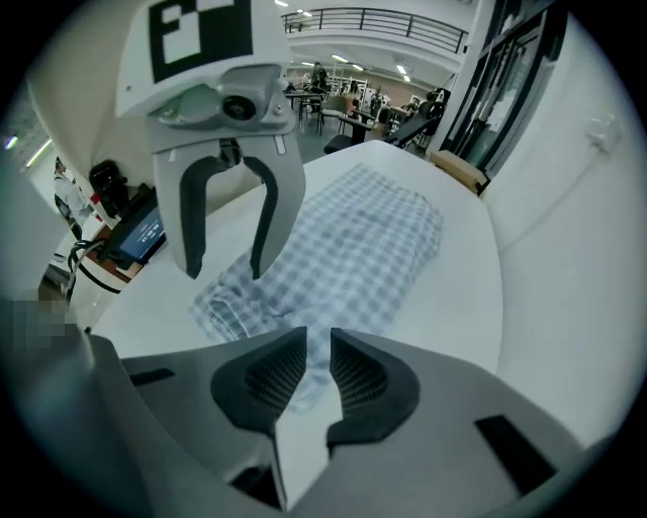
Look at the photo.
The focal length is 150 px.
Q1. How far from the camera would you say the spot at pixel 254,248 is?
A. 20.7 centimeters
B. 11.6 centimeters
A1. B

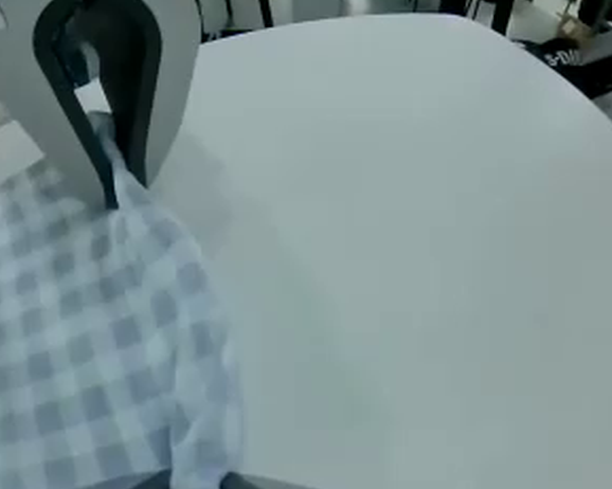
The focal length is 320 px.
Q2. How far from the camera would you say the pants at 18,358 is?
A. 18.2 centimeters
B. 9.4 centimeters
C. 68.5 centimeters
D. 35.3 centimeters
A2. B

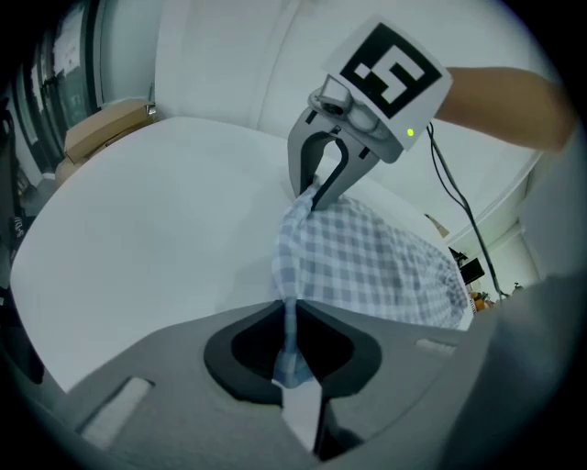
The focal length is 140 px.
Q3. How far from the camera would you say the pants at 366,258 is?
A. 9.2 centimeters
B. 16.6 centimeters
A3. B

